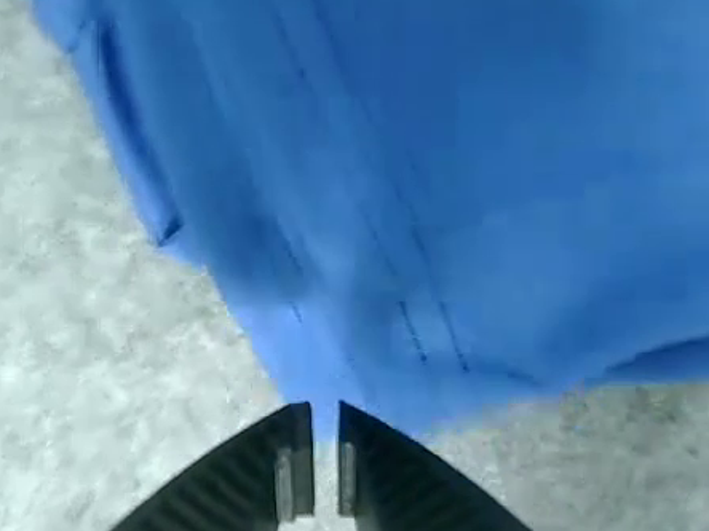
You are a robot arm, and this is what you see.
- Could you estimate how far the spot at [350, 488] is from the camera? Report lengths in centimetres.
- 11.5 cm
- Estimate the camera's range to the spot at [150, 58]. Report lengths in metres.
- 0.129 m
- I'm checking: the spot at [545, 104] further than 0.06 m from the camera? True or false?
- True
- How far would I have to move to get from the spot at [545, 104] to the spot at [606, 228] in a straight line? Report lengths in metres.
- 0.031 m
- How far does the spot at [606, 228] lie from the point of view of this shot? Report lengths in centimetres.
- 15.3 cm
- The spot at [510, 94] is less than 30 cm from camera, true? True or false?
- True
